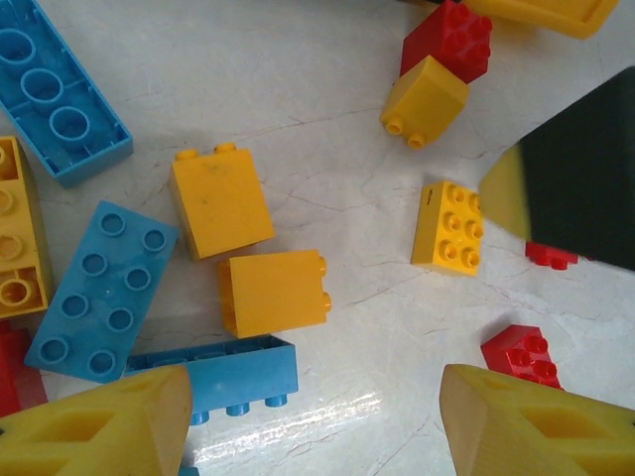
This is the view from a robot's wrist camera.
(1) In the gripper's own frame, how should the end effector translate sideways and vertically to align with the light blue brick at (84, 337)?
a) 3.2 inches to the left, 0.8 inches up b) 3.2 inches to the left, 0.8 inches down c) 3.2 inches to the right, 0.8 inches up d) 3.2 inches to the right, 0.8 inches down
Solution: b)
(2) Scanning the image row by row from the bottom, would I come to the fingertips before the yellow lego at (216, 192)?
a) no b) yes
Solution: b)
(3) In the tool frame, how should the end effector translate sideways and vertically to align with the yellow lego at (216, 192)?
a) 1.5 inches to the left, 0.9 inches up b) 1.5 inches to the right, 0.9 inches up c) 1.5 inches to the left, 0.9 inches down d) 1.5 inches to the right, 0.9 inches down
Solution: a)
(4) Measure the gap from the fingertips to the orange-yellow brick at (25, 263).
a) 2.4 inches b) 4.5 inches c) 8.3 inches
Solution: b)
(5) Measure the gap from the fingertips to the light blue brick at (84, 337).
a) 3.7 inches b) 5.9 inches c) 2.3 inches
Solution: a)
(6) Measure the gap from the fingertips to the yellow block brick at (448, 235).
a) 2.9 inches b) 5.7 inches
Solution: b)
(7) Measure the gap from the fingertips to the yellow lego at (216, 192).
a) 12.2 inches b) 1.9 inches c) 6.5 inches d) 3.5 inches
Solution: d)
